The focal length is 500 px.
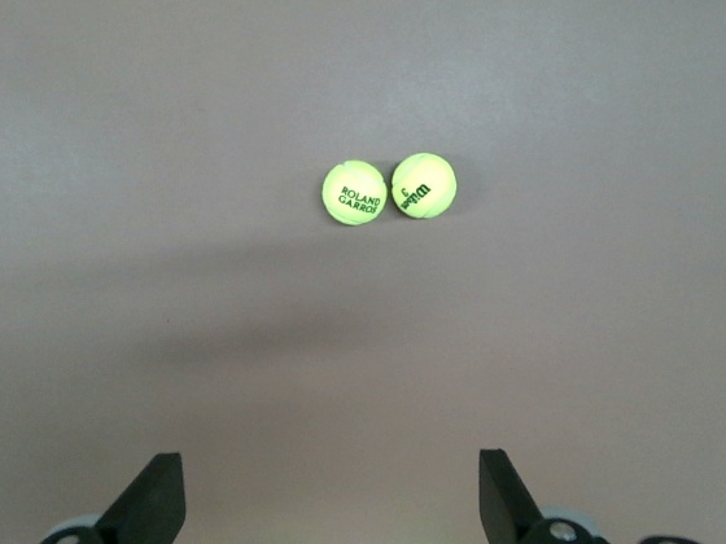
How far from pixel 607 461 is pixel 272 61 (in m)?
0.630

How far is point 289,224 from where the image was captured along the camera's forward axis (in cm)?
57.3

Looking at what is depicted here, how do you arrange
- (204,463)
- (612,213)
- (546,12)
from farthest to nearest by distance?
(204,463)
(612,213)
(546,12)

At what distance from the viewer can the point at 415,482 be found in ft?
2.103

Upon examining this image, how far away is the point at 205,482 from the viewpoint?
0.641 meters

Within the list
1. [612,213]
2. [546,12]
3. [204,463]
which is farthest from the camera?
[204,463]

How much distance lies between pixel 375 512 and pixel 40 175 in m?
0.575

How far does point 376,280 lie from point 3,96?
1.501 ft

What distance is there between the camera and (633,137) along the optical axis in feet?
1.809

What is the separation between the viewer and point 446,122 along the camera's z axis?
0.550m

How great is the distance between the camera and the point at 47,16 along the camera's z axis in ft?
1.740

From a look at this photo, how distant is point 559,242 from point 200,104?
0.431m

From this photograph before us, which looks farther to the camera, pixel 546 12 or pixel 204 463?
pixel 204 463

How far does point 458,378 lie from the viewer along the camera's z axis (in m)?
0.611

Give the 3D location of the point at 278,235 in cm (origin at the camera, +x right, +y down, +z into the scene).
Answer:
(-9.7, -4.2, 57.6)

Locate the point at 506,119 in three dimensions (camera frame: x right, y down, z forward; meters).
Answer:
(0.157, -0.167, 0.549)

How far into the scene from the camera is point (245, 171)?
0.562 m

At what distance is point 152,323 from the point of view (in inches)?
23.54

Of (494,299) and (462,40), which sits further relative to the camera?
(494,299)

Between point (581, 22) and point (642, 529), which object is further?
point (642, 529)

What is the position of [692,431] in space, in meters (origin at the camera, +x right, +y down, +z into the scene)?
(0.417, 0.202, 0.624)

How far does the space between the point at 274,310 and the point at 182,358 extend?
0.129 metres

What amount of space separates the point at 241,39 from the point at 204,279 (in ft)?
0.878
